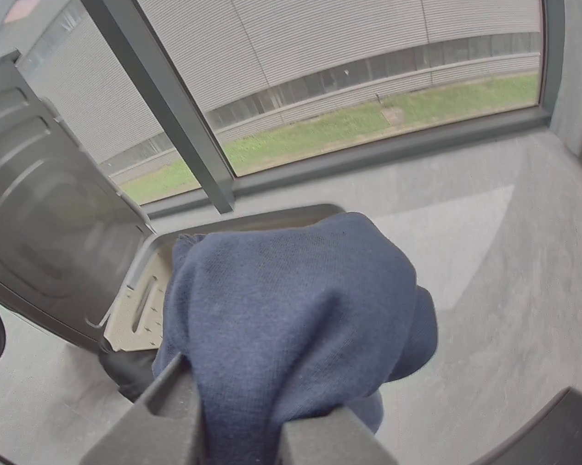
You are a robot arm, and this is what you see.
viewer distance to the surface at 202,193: 40.2 in
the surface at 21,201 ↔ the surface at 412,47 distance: 44.4 in
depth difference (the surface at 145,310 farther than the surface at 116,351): 4.1 in
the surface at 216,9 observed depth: 19.4 in
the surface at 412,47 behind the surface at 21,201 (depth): 13.9 in
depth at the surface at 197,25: 20.4 in
